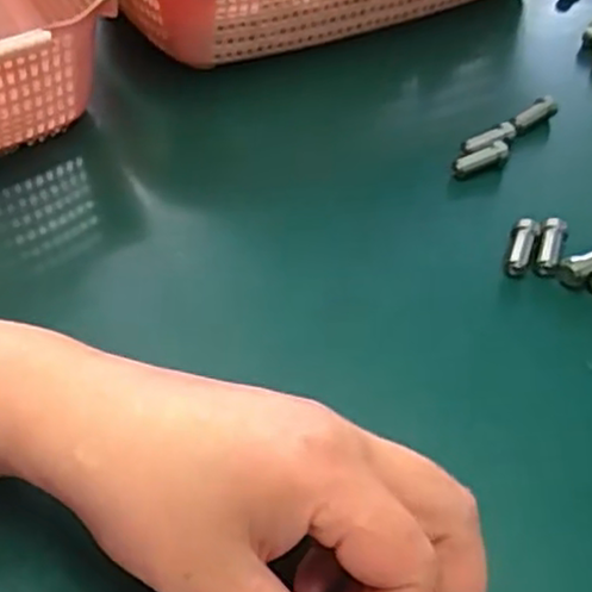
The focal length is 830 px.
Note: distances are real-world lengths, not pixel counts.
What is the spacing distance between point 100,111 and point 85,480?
0.294 meters

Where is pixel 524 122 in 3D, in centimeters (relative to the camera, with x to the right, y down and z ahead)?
(10.9, -8.5, 43.3)

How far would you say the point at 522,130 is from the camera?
0.432 metres

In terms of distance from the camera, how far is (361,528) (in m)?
0.213

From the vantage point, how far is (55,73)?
0.379 meters

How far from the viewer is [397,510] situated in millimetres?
221

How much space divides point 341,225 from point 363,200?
0.055 ft

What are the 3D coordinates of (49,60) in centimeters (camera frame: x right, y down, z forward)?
(-11.4, -10.9, 36.9)

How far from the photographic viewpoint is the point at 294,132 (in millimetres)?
488

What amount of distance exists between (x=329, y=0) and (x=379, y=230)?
134 millimetres

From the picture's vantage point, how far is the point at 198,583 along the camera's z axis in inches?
8.51

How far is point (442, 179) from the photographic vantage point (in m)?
0.412

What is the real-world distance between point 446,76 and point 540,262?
0.557ft

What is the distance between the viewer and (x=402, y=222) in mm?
413

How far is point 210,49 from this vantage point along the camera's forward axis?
451mm

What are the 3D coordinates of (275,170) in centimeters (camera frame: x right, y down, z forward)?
(-1.3, -7.0, 46.7)

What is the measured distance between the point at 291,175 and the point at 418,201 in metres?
0.082
